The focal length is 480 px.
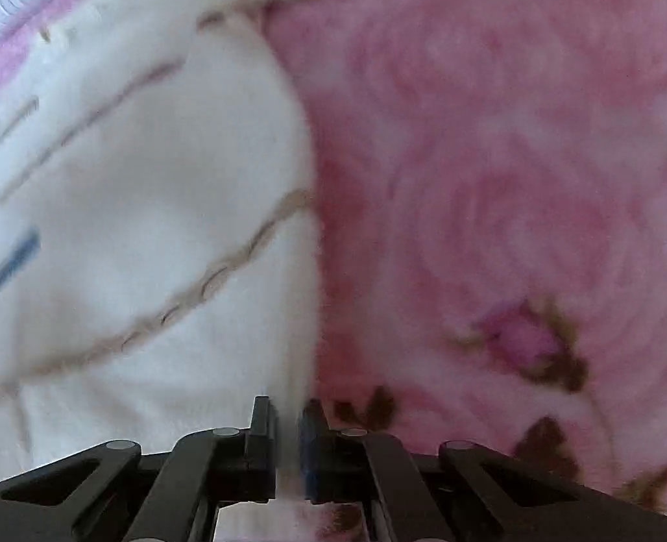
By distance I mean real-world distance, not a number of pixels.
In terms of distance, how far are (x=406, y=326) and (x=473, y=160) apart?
0.096m

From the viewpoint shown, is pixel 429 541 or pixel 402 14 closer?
pixel 429 541

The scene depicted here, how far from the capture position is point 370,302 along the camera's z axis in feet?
0.791

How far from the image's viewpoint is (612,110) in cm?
22.5

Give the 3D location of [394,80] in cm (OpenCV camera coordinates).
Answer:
(4.0, -11.8, 28.5)

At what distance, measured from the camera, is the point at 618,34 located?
0.776 feet

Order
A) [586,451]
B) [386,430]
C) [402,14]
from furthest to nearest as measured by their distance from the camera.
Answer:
[402,14]
[386,430]
[586,451]

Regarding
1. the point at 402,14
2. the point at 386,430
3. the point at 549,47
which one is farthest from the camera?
the point at 402,14

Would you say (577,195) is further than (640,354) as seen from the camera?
Yes

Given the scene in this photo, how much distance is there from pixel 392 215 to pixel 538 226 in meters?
0.076

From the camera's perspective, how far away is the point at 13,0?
554 millimetres

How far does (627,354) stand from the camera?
7.35 inches

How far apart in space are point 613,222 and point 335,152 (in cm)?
16.0

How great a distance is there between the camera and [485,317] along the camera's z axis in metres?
0.218

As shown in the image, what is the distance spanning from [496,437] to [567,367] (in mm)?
45

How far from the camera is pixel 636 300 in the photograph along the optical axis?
0.631 ft

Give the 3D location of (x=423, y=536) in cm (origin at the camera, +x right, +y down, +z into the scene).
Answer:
(1.4, 3.8, 6.2)

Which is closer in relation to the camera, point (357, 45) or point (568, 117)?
point (568, 117)

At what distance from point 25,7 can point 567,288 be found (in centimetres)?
81.4

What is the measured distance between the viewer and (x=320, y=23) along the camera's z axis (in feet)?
1.065

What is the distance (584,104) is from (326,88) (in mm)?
162

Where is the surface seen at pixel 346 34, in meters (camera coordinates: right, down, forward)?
(0.012, -0.167, 0.313)

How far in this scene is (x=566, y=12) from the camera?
255 millimetres
